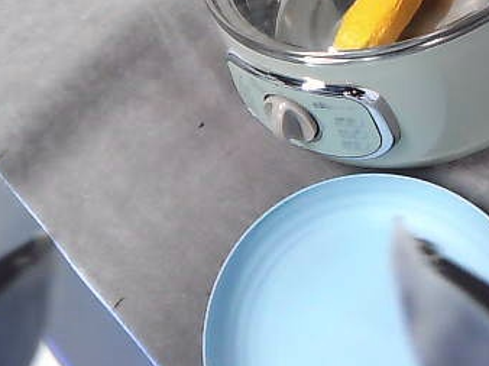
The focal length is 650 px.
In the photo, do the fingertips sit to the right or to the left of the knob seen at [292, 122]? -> left
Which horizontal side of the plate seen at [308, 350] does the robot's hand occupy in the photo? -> left
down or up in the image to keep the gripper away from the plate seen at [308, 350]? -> up
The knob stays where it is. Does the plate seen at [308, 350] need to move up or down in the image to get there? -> up
